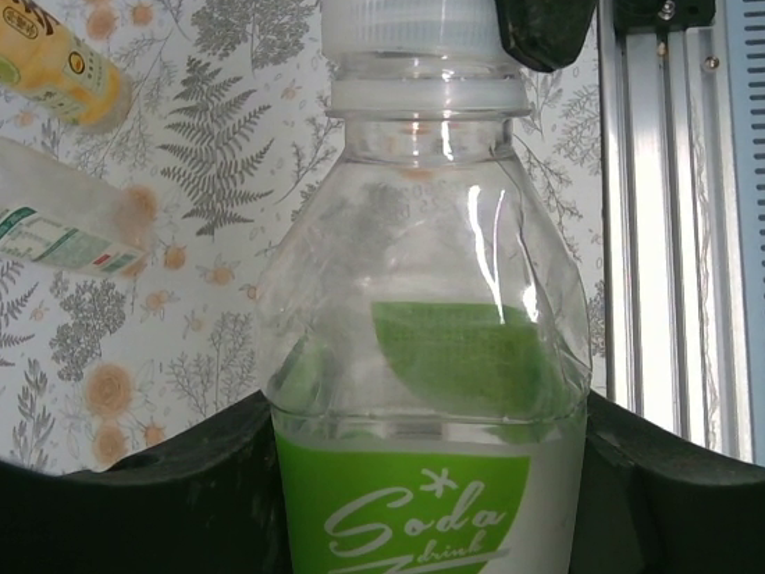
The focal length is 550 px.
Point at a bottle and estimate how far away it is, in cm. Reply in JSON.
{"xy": [59, 217], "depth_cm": 34.5}
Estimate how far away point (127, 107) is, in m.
0.46
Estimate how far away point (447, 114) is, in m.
0.09
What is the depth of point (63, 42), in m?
0.38
